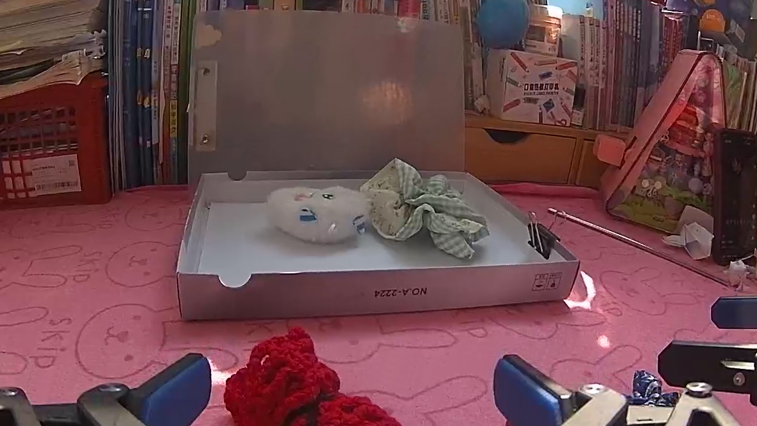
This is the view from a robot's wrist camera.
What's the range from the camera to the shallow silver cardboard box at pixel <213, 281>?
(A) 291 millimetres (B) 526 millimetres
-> (A) 291 millimetres
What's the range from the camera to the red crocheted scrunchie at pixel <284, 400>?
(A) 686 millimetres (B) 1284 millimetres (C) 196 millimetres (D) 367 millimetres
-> (C) 196 millimetres
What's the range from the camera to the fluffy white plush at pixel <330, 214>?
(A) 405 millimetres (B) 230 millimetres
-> (A) 405 millimetres
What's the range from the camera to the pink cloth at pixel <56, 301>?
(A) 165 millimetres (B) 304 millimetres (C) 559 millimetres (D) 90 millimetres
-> (B) 304 millimetres
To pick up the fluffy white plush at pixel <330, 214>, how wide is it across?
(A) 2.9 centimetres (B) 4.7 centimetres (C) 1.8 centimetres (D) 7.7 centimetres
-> (B) 4.7 centimetres
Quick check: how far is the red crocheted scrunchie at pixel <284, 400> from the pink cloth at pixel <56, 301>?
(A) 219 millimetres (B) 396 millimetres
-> (A) 219 millimetres
